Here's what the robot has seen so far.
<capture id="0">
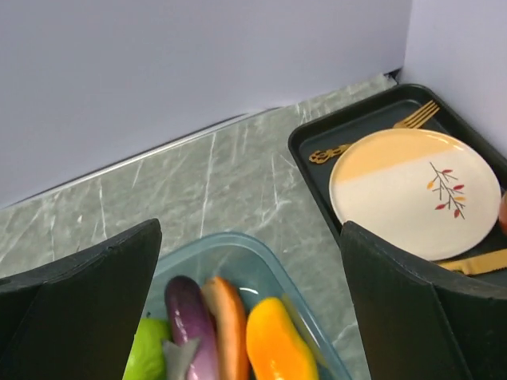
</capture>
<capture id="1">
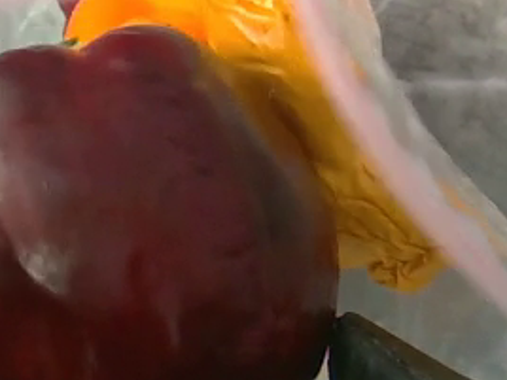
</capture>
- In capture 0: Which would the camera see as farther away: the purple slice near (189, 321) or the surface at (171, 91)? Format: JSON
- {"result": "surface at (171, 91)"}
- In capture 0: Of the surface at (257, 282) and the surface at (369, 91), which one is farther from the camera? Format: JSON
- {"result": "surface at (369, 91)"}
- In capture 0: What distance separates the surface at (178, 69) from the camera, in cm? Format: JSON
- {"result_cm": 50.6}
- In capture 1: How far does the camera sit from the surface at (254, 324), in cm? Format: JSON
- {"result_cm": 12.3}
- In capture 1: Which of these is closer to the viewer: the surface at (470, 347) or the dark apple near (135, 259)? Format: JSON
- {"result": "dark apple near (135, 259)"}
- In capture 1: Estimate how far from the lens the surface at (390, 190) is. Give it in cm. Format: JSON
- {"result_cm": 16.3}
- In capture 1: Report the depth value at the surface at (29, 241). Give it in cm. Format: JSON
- {"result_cm": 11.5}
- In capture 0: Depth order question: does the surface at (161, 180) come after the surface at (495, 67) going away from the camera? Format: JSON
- {"result": true}
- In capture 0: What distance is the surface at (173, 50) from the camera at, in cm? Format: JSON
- {"result_cm": 47.7}
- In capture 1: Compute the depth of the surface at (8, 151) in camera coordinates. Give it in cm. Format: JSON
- {"result_cm": 11.8}
